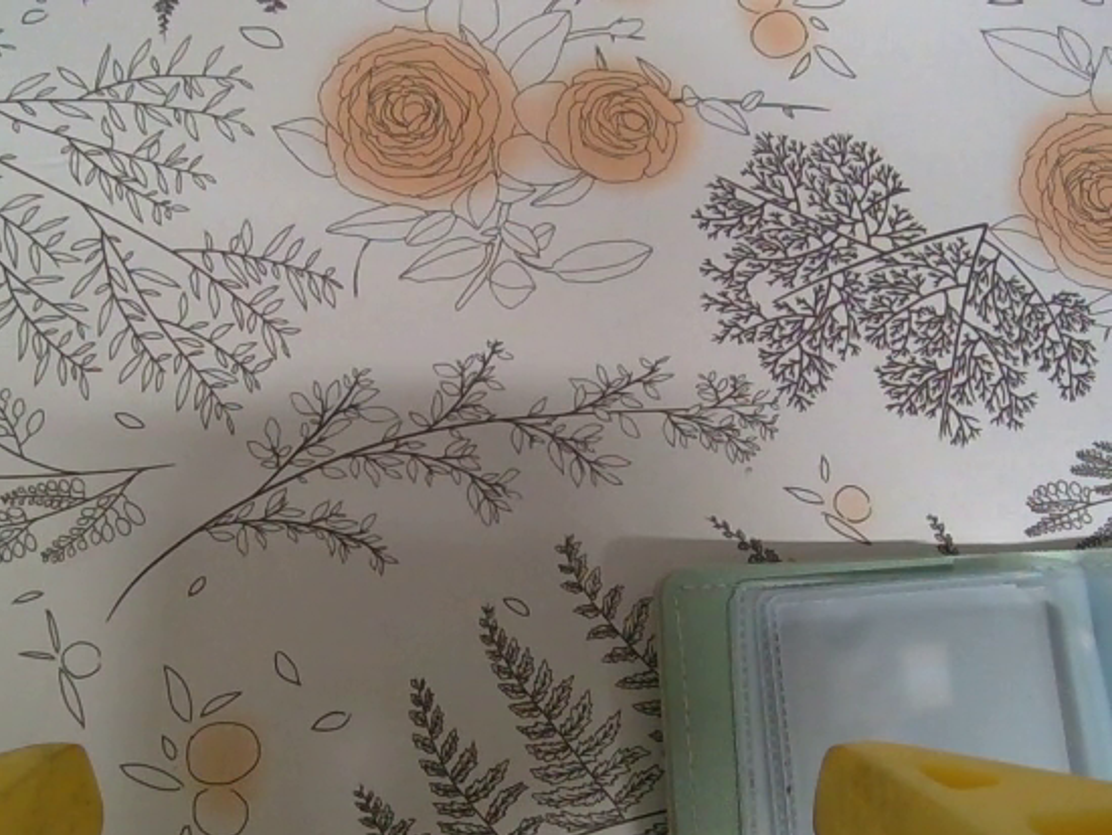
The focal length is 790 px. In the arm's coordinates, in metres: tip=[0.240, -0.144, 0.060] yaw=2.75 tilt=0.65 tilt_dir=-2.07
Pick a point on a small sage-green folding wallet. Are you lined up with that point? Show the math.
Small sage-green folding wallet: pixel (975, 656)
Where the gripper would land if lowered straight down: (463, 730)
Gap right in the image ≈ 0.095 m
Gap up in the image ≈ 0.011 m
Image right, in the arm's axes = (cos(yaw), sin(yaw)) = (cos(2.75), sin(2.75)) = (-0.924, 0.382)
Image up, in the arm's axes = (-sin(yaw), cos(yaw)) = (-0.382, -0.924)
Move = gap right * image right + gap up * image up = 0.095 * (-0.924, 0.382) + 0.011 * (-0.382, -0.924) = (-0.092, 0.026) m
Target = tip + move = (0.240, -0.144) + (-0.092, 0.026) = (0.148, -0.118) m
Length of the move = sqrt((-0.092)^2 + 0.026^2) = 0.096 m
Lined up (within 0.02 m)? 0.096 >= 0.02, so no
